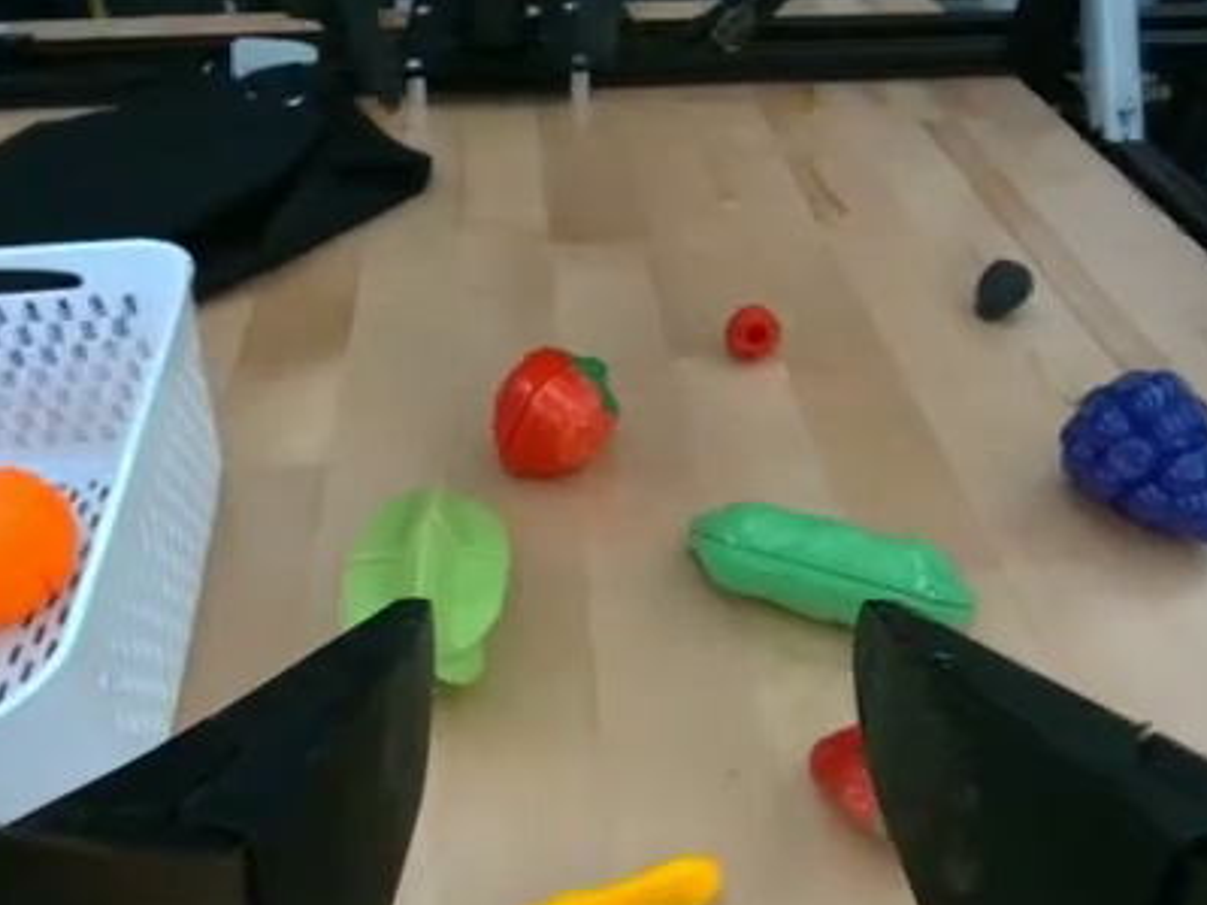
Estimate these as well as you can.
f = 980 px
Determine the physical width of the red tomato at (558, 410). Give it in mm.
43

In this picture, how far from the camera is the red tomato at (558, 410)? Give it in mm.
343

